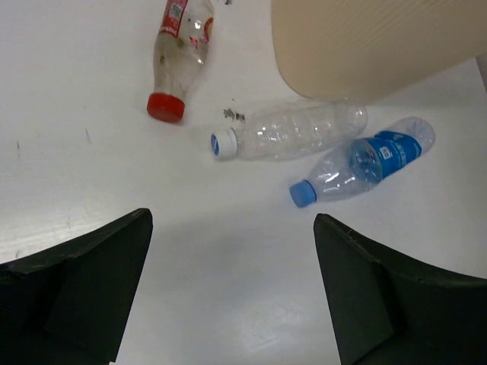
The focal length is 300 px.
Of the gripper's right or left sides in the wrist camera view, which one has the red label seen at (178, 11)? left
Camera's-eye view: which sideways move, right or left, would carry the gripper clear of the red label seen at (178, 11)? right
